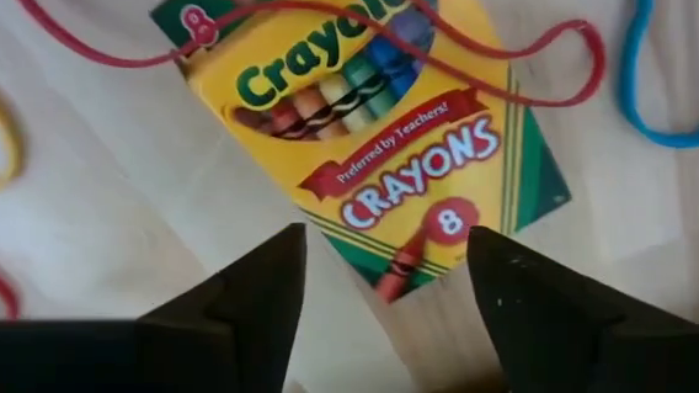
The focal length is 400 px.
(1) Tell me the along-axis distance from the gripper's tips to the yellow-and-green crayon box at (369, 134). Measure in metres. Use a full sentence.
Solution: The along-axis distance from the fingertips to the yellow-and-green crayon box at (369, 134) works out to 0.010 m.
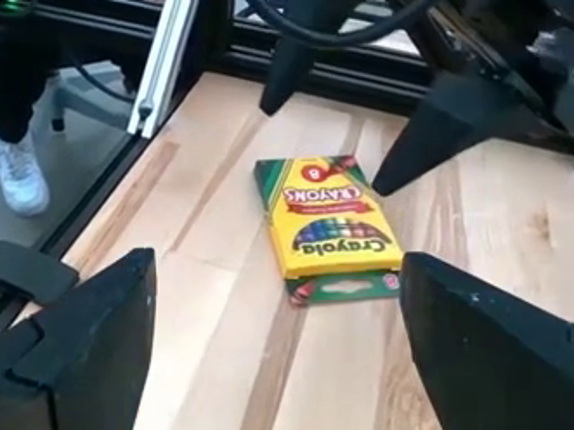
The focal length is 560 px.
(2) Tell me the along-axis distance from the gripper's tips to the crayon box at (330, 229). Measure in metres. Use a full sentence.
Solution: The along-axis distance from the fingertips to the crayon box at (330, 229) works out to 0.213 m.
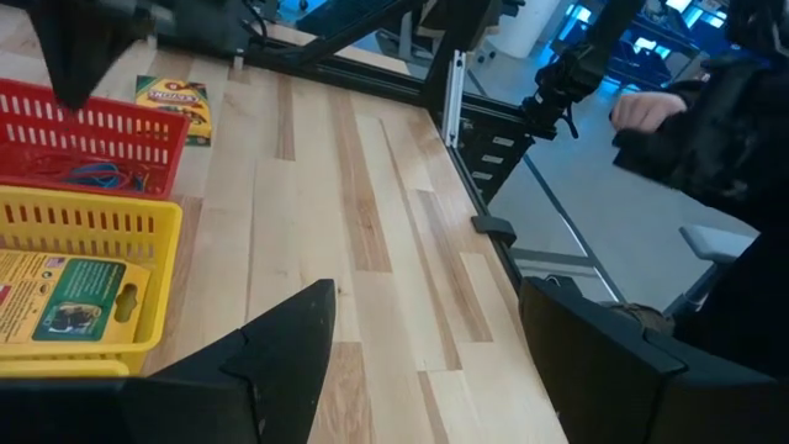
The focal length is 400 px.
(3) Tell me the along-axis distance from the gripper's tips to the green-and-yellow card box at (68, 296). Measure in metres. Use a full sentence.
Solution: The along-axis distance from the fingertips to the green-and-yellow card box at (68, 296) works out to 0.124 m.
